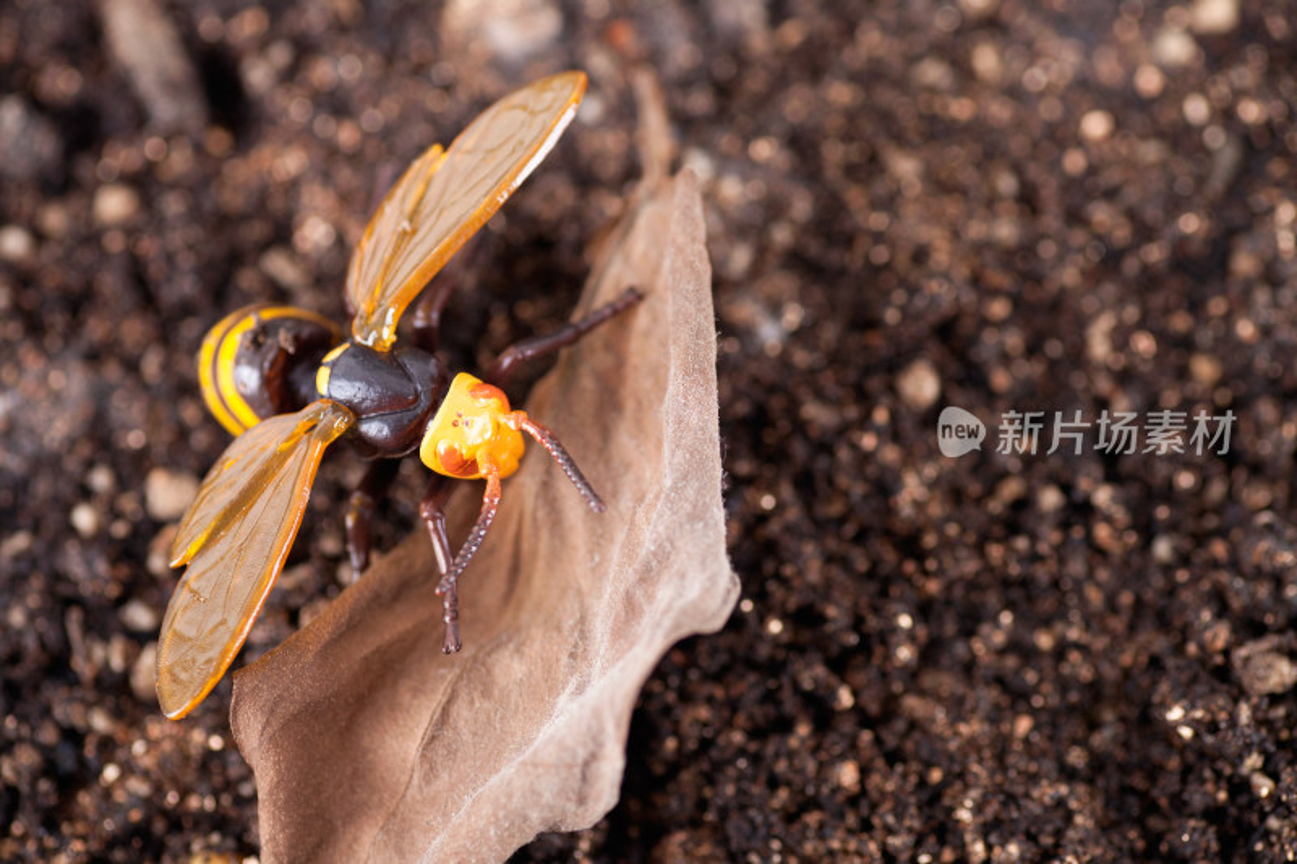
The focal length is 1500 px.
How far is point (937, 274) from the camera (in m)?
0.176
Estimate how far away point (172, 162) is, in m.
0.189
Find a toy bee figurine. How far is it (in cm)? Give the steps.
Position in the image: (362, 397)
Edge pixels: (162, 709), (576, 72)
Size in pixels = sqrt((576 - 162)^2 + (709 - 72)^2) = 760 px
Real size: about 7.8 cm
Distance = focal length * real size / size in pixels = 1500 * 7.8 / 760 = 15.4 cm
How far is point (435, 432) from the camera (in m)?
0.153
